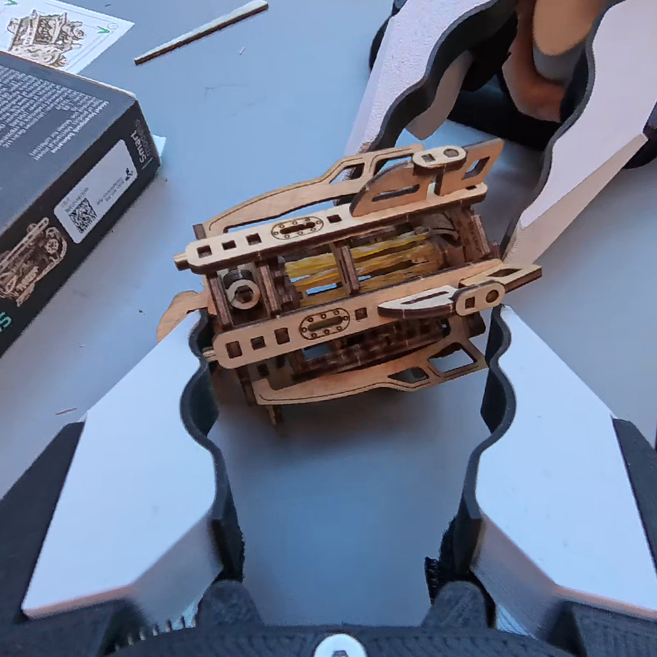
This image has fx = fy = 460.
What's the straight distance from the instruction sheet at (5,21) over to the spot at pixel (90,138)? I need it in mm. Return JSON.

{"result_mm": 189}

What's the straight distance from the spot at pixel (33,9) over to the thin wooden stick at (199,32)? I need it in mm. Return JSON.

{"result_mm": 107}

What's the straight distance from the spot at pixel (26,474) over to the spot at pixel (73,293)? I need it in mm. Return JSON.

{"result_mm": 136}

What's the straight distance from the spot at pixel (38,282) over to the spot at pixel (155,498)? I need it in mm. Return JSON.

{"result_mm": 148}

Please report the distance between the lens and the instruction sheet at (5,21). I need it in mm. Return JSON.

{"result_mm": 301}

Quick one: the thin wooden stick at (199,32) nearer the lens than the spot at pixel (26,474)? Return JSON.

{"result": false}

